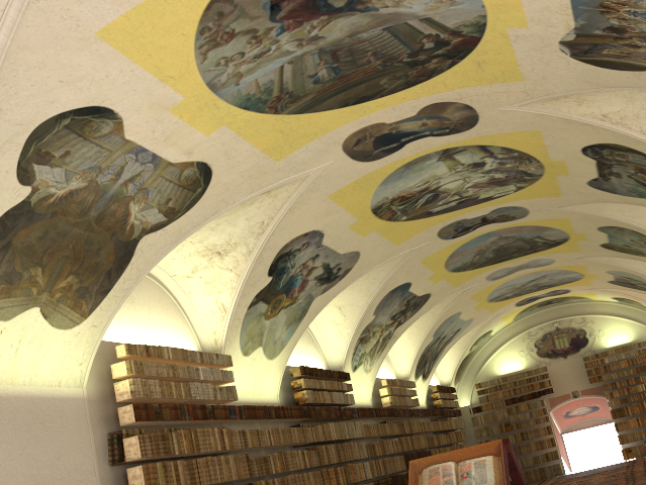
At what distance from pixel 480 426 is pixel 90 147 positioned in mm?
32768

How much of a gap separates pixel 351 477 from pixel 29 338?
12.1 meters

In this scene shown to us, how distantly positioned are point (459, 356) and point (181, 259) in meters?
24.6

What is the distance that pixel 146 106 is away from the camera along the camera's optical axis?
11751mm

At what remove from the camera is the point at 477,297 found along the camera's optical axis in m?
32.7

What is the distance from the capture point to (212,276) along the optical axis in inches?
699

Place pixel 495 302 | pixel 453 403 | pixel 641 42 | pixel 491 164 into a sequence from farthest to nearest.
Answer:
1. pixel 453 403
2. pixel 495 302
3. pixel 491 164
4. pixel 641 42

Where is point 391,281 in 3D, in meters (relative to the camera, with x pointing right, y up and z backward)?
(1.90, -1.08, -24.67)

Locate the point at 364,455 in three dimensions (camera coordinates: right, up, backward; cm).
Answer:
(114, -584, -2448)

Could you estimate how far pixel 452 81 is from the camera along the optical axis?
13844 millimetres

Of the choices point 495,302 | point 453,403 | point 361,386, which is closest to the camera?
point 361,386

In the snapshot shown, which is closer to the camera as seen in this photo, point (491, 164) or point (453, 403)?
point (491, 164)

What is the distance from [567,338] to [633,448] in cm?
572

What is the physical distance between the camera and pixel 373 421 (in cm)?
2823

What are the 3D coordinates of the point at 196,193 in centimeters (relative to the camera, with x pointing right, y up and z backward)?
(-198, 77, -1433)

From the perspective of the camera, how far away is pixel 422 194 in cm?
1945

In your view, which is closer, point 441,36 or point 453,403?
point 441,36

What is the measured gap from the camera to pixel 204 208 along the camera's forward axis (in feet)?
48.8

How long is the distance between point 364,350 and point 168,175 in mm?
14536

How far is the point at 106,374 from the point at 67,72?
6.11m

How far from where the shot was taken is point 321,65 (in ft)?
41.2

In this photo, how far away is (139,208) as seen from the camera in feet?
44.4
